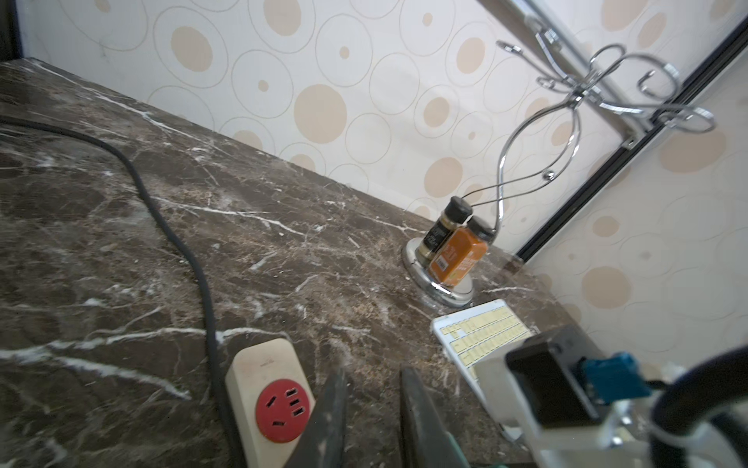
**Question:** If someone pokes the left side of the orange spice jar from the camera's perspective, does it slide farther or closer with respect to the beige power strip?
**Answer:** farther

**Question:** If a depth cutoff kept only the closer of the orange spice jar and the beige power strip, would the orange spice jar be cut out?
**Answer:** yes

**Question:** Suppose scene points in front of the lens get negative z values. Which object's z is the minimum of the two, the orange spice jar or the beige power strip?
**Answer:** the orange spice jar

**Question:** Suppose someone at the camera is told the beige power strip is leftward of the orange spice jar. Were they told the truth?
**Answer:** yes

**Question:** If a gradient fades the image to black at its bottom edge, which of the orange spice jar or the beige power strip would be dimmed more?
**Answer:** the beige power strip

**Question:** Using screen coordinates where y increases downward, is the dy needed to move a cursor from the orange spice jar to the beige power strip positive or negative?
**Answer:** positive

